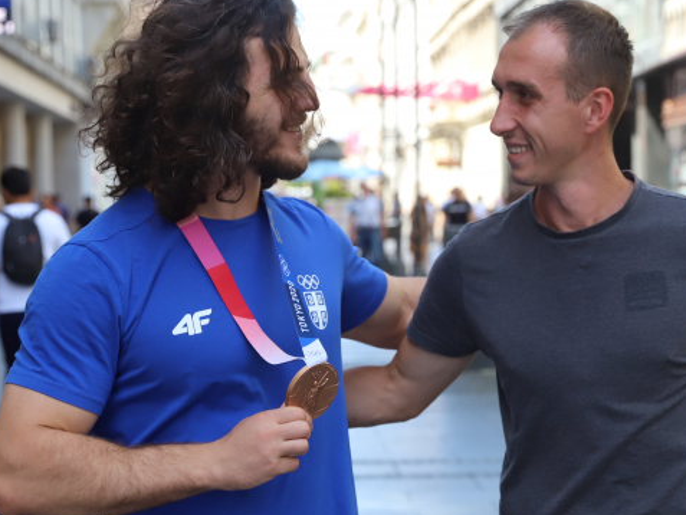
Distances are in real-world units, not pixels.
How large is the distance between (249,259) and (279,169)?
144mm

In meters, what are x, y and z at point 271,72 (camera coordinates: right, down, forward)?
(-0.11, -0.27, 2.22)

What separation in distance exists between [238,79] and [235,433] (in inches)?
20.6

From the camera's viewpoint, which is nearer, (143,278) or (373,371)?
(143,278)

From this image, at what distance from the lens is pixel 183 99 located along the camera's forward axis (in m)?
2.17

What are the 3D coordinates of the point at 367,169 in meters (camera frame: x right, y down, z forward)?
(0.83, -2.93, 49.35)

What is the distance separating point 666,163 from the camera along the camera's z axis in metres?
32.8

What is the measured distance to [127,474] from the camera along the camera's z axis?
6.69 feet

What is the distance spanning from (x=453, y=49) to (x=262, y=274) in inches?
2501

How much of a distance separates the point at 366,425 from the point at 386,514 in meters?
4.78

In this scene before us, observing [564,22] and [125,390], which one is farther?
[564,22]

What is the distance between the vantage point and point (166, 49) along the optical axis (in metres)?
2.19

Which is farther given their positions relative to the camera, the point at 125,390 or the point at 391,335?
the point at 391,335

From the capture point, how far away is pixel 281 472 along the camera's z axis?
205cm

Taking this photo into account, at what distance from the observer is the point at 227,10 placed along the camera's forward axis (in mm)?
2189

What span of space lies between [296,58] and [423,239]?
29152 mm

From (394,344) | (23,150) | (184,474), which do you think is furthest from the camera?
(23,150)

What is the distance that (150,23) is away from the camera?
224cm

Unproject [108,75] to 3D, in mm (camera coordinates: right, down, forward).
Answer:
(-360, -280, 2331)

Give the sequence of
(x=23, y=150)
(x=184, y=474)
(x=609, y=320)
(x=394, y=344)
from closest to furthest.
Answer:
(x=184, y=474), (x=609, y=320), (x=394, y=344), (x=23, y=150)

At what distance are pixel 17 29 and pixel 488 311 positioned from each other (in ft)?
111

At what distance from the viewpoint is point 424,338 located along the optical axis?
2738 millimetres

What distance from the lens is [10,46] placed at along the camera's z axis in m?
33.3
